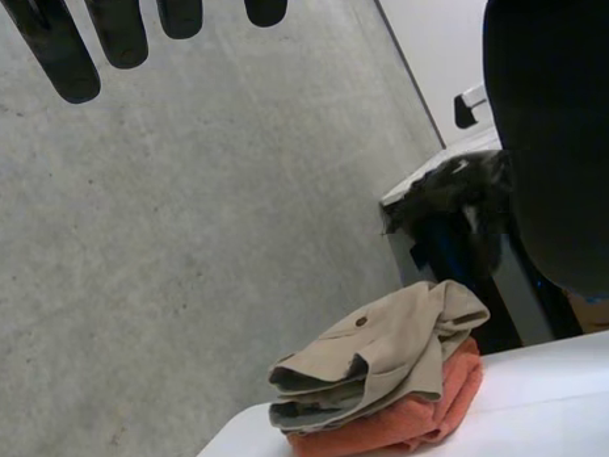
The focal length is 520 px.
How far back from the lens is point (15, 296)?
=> 657 mm
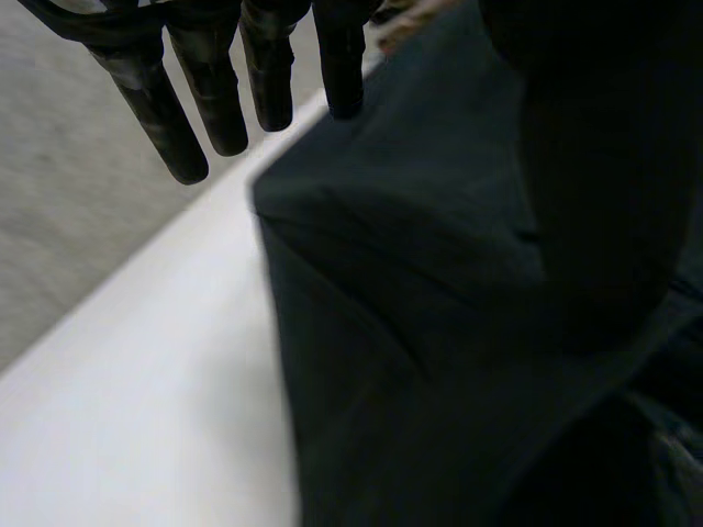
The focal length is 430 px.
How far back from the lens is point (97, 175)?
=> 547 mm
